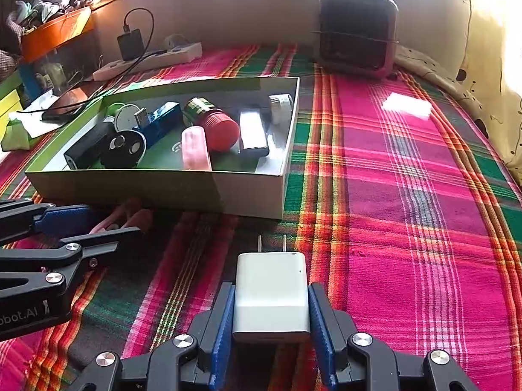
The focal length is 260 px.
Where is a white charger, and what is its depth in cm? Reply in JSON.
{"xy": [271, 288], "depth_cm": 11.2}
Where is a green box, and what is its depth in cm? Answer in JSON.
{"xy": [243, 188], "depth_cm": 14.4}
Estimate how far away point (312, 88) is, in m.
0.290
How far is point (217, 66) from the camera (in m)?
0.375
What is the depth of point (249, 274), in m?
0.117
